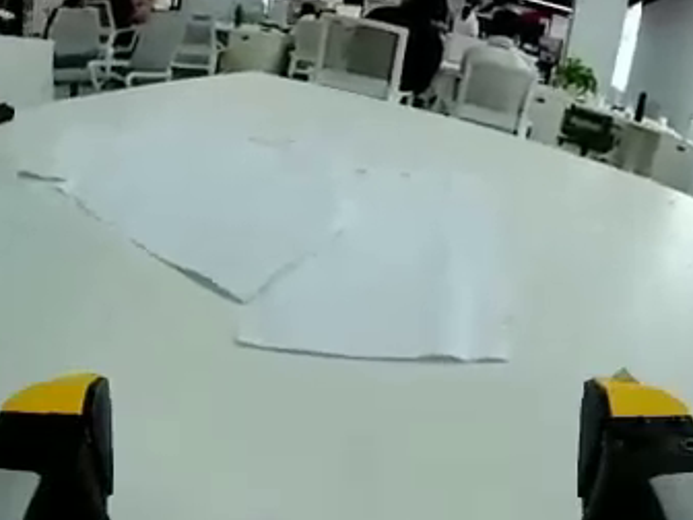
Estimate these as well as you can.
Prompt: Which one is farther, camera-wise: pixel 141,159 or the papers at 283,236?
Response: Pixel 141,159

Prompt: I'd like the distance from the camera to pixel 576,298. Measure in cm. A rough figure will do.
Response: 41 cm

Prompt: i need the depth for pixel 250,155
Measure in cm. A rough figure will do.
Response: 60 cm

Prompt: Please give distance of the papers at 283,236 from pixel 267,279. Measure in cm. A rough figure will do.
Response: 8 cm

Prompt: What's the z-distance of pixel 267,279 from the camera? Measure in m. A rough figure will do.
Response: 0.36 m

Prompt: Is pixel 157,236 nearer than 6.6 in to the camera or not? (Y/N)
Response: N

